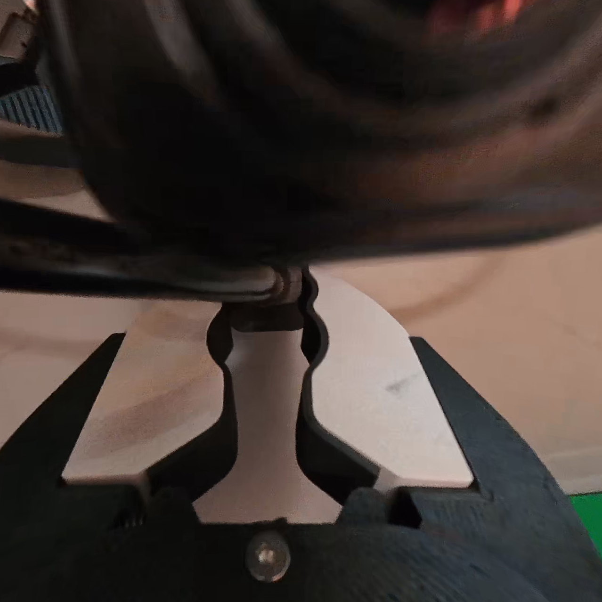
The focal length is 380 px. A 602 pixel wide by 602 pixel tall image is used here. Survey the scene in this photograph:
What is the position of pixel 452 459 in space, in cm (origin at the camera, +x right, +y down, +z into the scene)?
(2.5, 2.7, 7.0)

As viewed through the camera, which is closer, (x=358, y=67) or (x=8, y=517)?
(x=358, y=67)

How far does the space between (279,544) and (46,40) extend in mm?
62

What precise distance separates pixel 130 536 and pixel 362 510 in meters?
0.034

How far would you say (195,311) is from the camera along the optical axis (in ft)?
0.328

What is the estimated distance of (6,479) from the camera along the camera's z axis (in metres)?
0.059

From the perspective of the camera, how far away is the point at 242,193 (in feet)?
0.098

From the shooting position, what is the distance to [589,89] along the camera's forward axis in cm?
2.9

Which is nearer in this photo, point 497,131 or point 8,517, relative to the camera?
point 497,131

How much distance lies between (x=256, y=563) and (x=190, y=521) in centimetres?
1.2

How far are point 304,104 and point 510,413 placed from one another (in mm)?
218

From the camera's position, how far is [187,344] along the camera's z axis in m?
0.089

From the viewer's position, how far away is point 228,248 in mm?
33

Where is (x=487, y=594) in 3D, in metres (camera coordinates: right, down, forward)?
(0.022, 0.036, 0.050)

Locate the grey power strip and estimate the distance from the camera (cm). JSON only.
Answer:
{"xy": [268, 321], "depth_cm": 14.5}

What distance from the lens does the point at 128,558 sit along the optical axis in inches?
1.91

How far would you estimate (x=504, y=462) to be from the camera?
0.070 metres
